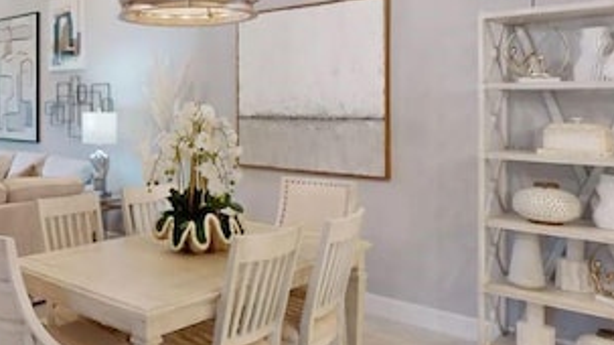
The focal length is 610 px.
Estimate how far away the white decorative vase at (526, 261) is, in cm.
333.7
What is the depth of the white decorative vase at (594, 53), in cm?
313.2
